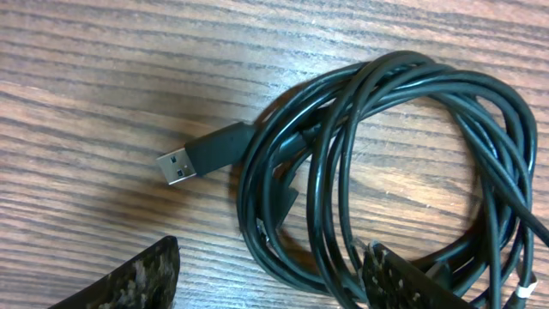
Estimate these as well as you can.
Question: Estimate the distance from the camera to the surface at (220, 78). Round it. Reply in plain English.
Answer: Approximately 12 cm.

Question: How far off is the surface at (417, 210) from whoever took this picture? Round it. Reply in plain English.
Answer: It's 14 cm away.

Question: In this picture, how far from the camera is the surface at (279, 142)? Round it. Reply in plain English.
Answer: 11 cm from the camera.

Question: What is the depth value of the surface at (87, 218)? Round it. Reply in plain English.
Answer: I'd say 11 cm.

Question: Give the depth of the surface at (80, 254) relative to the camera. Round it. Reply in plain English.
Answer: Somewhere near 11 cm.

